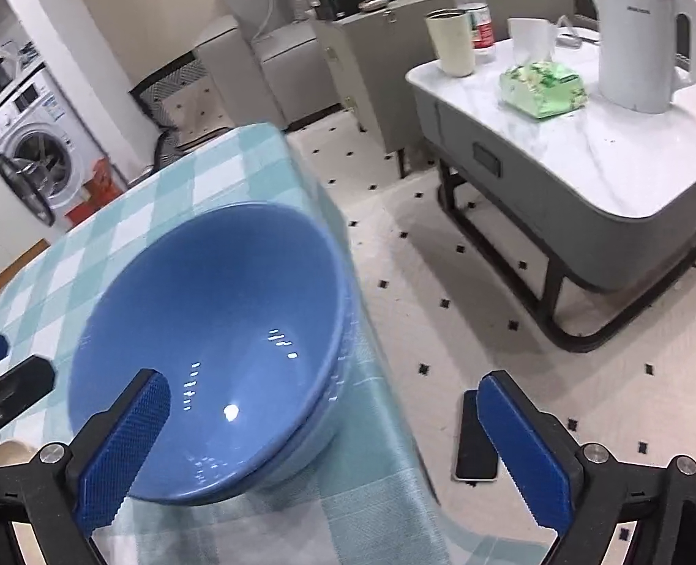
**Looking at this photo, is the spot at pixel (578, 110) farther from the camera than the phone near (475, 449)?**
nope

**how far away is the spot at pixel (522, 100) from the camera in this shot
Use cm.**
48.8 centimetres

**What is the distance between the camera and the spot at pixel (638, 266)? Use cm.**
39.7 centimetres

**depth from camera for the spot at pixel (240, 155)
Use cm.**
48.5 centimetres

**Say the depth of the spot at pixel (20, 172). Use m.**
1.025 metres

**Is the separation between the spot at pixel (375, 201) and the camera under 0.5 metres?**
nope

